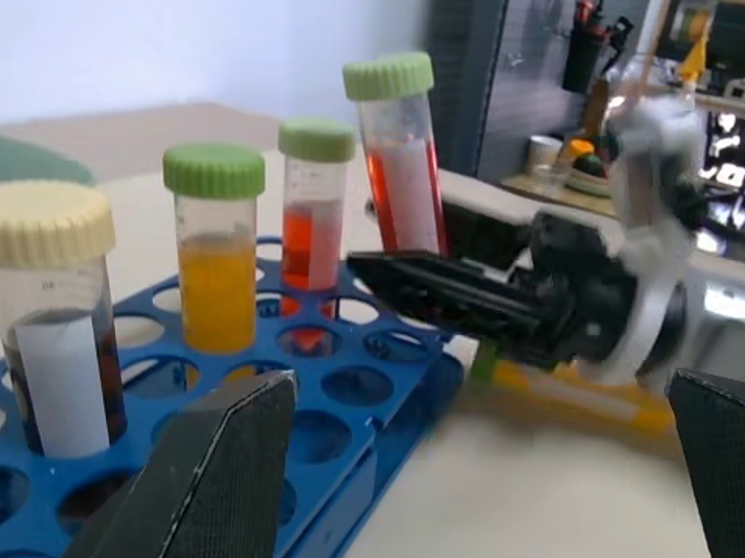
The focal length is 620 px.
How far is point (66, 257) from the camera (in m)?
0.16
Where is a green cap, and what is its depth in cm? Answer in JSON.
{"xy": [200, 170], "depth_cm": 20.9}
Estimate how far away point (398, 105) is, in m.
0.24
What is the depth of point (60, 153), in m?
0.56
